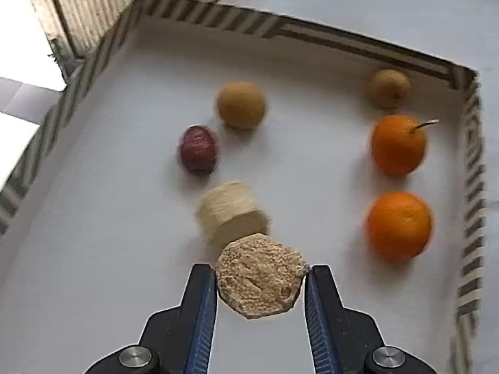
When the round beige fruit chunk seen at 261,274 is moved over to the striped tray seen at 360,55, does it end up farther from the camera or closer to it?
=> farther
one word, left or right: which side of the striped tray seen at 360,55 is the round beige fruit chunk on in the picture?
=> left
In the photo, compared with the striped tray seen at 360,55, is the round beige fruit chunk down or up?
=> down
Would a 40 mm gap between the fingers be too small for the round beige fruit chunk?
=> no
